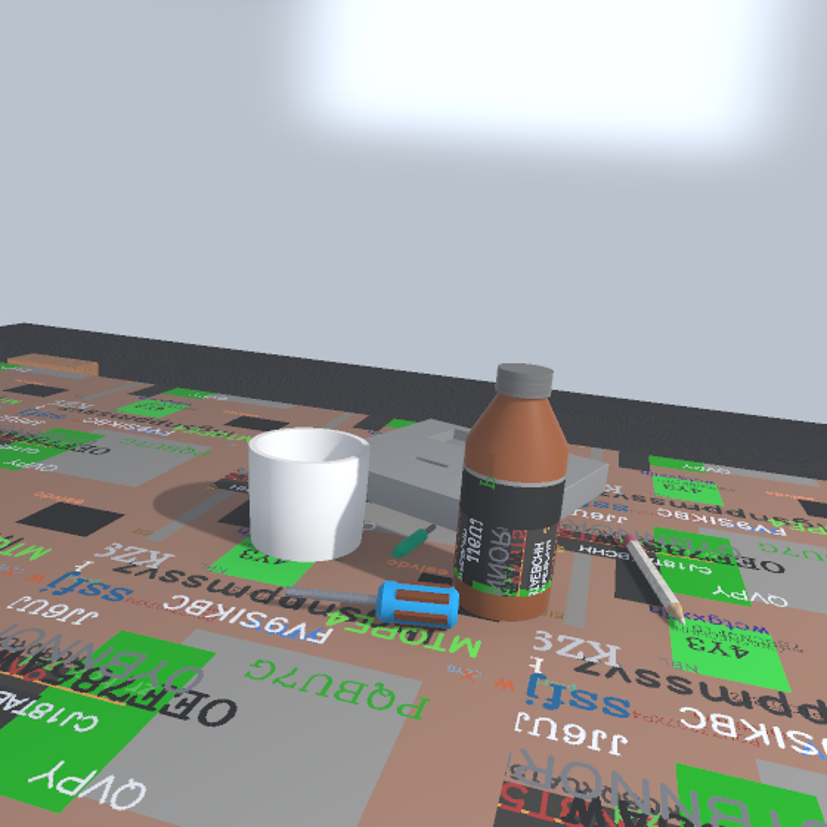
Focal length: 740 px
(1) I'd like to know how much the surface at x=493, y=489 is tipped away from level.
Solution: 90 degrees
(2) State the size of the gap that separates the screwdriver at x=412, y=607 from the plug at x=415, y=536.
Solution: 6.1 centimetres
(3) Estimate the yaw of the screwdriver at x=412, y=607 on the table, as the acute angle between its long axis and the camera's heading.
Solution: 87 degrees
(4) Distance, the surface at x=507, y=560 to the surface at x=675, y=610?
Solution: 10.4 centimetres
